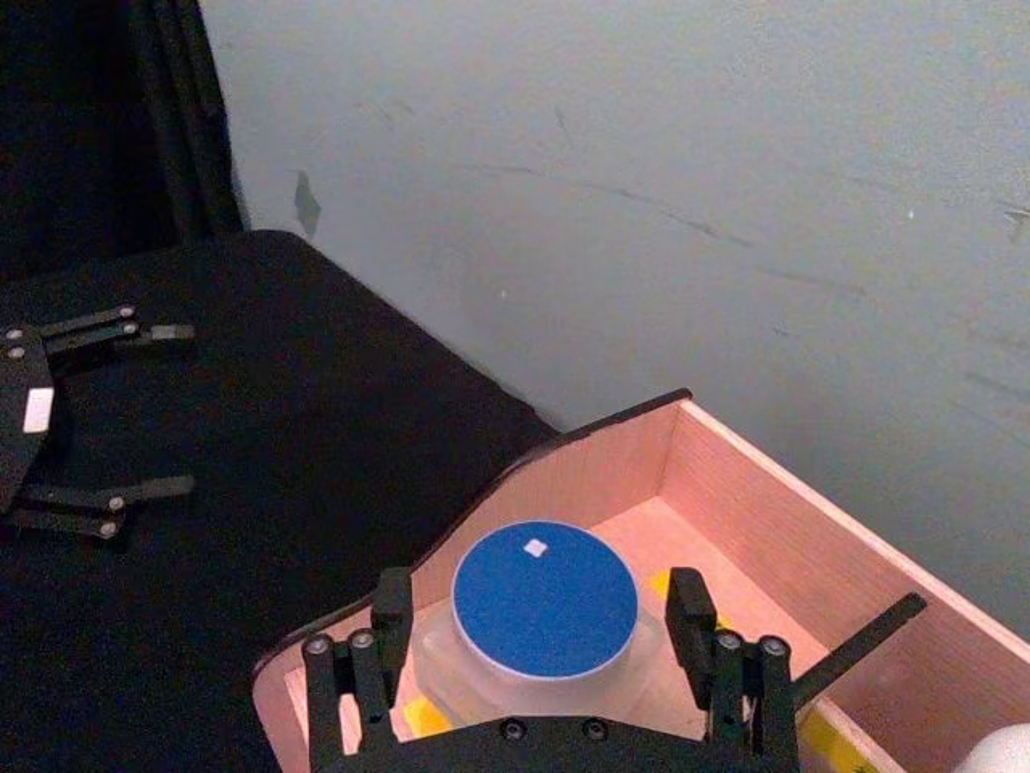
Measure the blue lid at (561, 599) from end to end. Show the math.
True size ≈ 5.0 cm
Edges: (453, 599), (636, 599)
Apparent size = 636 - 453 = 183 px
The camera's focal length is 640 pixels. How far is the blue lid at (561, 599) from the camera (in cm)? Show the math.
Distance from the camera = focal length * true size / apparent size = 640 * 5.0 / 183 = 17.5 cm
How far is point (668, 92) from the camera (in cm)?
29.5
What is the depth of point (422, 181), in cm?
49.3
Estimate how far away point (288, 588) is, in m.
0.345
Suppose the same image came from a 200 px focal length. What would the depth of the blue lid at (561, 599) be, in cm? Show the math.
Distance from the camera = focal length * true size / apparent size = 200 * 5.0 / 183 = 5.5 cm
